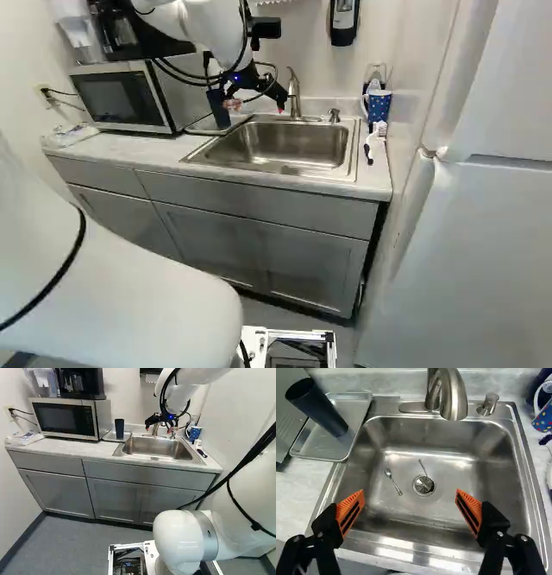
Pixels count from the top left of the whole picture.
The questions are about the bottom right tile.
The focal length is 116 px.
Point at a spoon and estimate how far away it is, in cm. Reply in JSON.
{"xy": [393, 482], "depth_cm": 57.3}
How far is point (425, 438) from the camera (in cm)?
53.2
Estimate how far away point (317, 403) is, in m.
0.317
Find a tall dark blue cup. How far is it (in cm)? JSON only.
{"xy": [322, 410], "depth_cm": 33.7}
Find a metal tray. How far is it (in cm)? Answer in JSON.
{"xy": [349, 407], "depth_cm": 49.4}
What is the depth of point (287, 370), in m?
0.355
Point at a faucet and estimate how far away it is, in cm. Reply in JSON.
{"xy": [453, 392], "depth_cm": 20.1}
